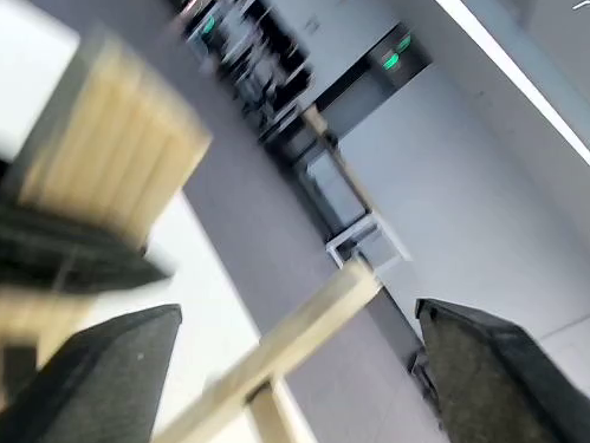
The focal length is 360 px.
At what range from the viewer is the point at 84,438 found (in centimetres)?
5.6

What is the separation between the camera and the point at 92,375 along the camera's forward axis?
60 millimetres

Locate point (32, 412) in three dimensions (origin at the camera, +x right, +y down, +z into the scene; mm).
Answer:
(-39, 28, 51)

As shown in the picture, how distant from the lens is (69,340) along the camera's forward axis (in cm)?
6.8

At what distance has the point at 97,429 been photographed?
60 mm

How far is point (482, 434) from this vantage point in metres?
0.063

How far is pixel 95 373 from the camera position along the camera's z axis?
0.061 metres

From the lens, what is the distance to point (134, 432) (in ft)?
0.240

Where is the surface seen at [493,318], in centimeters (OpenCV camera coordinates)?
(4.2, 2.1, 7.2)

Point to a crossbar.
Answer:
[274, 341]

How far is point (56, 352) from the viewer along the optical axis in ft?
0.212
